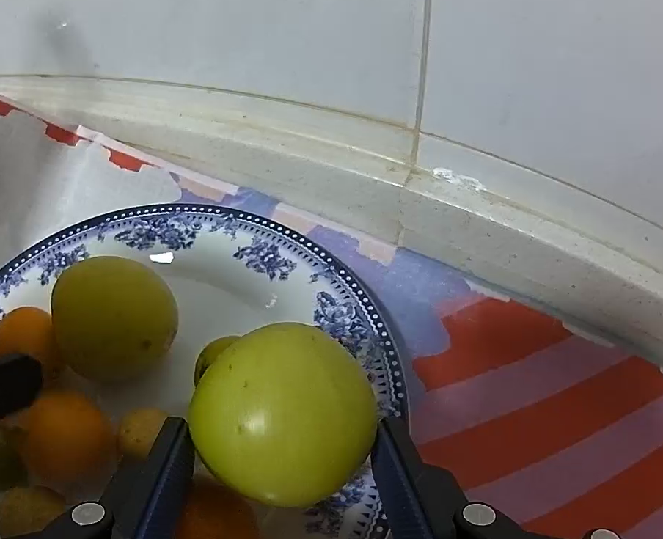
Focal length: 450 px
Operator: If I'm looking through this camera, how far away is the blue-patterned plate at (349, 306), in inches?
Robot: about 7.1 inches
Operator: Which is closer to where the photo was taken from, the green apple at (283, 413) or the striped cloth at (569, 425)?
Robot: the green apple
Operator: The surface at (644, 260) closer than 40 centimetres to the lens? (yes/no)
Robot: yes
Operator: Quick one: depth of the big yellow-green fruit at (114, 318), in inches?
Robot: about 5.6 inches
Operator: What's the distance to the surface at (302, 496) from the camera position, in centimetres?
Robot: about 9.7 centimetres
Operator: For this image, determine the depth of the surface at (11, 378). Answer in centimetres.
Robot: about 10.4 centimetres
